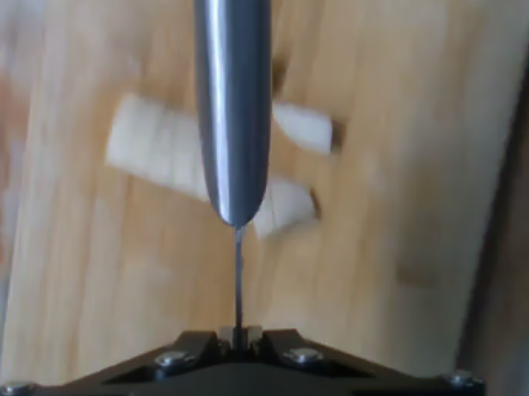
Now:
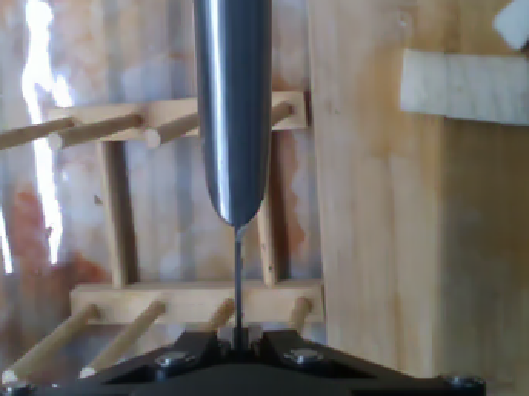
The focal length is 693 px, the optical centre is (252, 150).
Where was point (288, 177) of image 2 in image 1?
out of view
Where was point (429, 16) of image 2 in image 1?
[159, 66]
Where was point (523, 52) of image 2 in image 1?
hidden
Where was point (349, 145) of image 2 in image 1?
[57, 175]
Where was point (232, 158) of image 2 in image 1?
moved
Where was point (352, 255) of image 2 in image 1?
[39, 287]
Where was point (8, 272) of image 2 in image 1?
out of view
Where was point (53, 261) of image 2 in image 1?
out of view
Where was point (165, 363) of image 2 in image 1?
on the gripper
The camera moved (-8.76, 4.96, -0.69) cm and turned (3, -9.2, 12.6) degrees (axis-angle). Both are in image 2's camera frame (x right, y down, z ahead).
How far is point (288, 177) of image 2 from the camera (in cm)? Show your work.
In image 1: out of view, so can't triangulate
Depth: about 39.9 cm
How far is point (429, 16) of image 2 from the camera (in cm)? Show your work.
In image 1: (159, 66)
Lens distortion: small
Without the rotation = (159, 66) rotated by (-3, 9.2, -12.6) degrees = (258, 113)
Shift in x = 258 - 429 = -171 px
Pixels from centre = 258 - 252 = 6 px
Depth = (focal length * move right - pixels from centre * move ahead) / shift = (693 * (-8.76) - 6 * (-0.69)) / (-171) = (-6070.68 - (-4.14)) / (-171) = -6066.54 / (-171) = 35.5 cm
